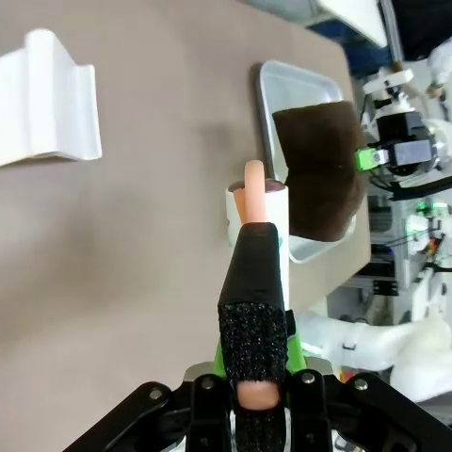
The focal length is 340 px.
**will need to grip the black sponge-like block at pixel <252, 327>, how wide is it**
2.1 centimetres

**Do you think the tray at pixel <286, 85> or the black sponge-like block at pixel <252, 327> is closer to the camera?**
the black sponge-like block

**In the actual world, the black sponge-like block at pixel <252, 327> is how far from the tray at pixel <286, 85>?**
60.1 centimetres

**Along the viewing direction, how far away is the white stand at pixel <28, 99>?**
22.5 centimetres

